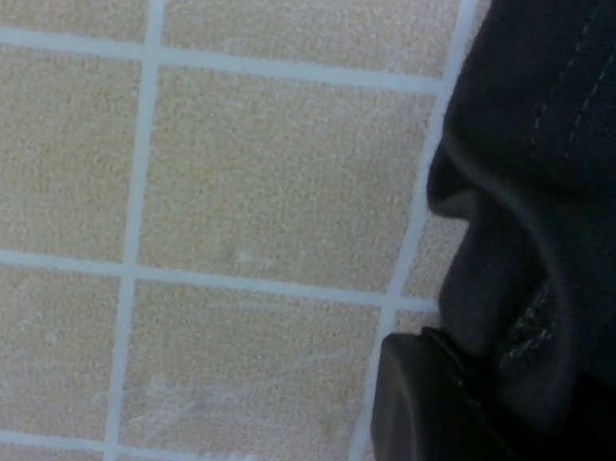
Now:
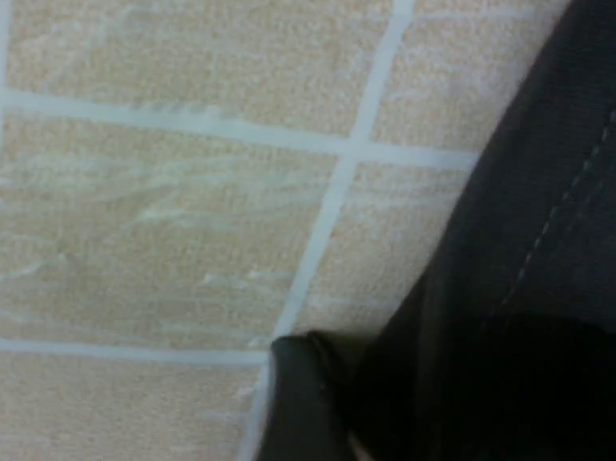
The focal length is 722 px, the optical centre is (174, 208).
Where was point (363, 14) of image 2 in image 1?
[343, 403]
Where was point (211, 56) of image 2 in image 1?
[246, 426]
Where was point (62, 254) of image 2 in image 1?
out of view
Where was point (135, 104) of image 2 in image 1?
[199, 453]
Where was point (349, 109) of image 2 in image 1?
[343, 456]
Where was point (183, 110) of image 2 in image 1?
[230, 457]
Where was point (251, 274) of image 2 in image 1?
out of view
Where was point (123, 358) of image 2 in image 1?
out of view
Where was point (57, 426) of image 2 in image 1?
out of view
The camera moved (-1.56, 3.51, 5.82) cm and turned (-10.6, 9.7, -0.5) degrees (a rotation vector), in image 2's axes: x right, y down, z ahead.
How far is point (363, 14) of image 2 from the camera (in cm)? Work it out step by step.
Match in image 1: (343, 403)
Lens distortion: small
With the camera's turn undone = (343, 403) rotated by (10.6, -9.7, 0.5) degrees = (213, 263)
Parallax in y = 263 - 14 = 249 px
Pixels from centre = 263 - 208 = 55 px
Depth = (focal length * move down - pixels from centre * move ahead) / parallax = (722 * 3.51 - 55 * 5.82) / 249 = (2534.22 - 320.1) / 249 = 2214.12 / 249 = 8.9 cm
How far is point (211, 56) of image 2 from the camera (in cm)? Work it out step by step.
Match in image 1: (246, 426)
Lens distortion: small
With the camera's turn undone = (246, 426) rotated by (10.6, -9.7, 0.5) degrees = (121, 286)
Parallax in y = 286 - 56 = 230 px
Pixels from centre = 286 - 208 = 78 px
Depth = (focal length * move down - pixels from centre * move ahead) / parallax = (722 * 3.51 - 78 * 5.82) / 230 = (2534.22 - 453.96) / 230 = 2080.26 / 230 = 9.0 cm
